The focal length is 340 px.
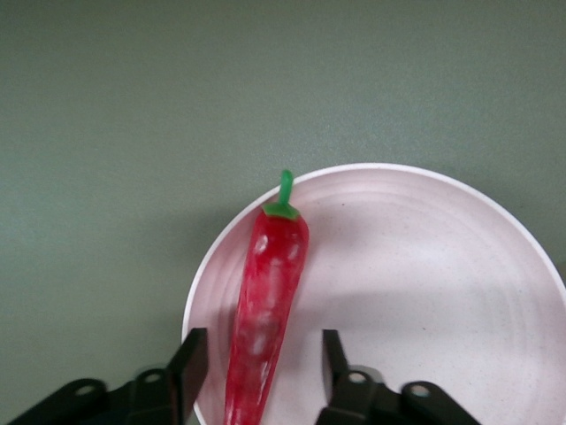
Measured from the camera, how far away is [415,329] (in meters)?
0.188

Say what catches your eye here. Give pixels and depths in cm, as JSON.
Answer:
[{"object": "chili", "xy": [266, 302], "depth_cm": 17.7}, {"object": "pink plate", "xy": [424, 266], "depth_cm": 18.5}]

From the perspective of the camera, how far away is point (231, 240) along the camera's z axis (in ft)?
0.602

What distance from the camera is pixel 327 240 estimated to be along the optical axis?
0.194 m

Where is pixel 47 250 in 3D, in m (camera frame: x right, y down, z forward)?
(-0.156, 0.022, 0.222)

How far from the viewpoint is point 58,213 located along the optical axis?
21.9cm

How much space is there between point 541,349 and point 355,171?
12.9 cm

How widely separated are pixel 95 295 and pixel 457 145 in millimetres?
236

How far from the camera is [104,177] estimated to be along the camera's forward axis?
0.699 ft

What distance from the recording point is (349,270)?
7.60 inches

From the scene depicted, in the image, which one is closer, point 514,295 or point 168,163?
point 514,295

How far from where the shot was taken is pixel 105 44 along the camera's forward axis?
0.678 ft

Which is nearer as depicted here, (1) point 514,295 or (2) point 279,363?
(1) point 514,295

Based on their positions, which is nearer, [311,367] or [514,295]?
[514,295]

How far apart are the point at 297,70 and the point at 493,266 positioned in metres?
0.148

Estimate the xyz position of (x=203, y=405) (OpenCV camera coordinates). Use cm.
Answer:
(-4.6, 10.6, 19.1)

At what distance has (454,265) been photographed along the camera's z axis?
0.182m

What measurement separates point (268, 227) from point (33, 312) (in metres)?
0.181
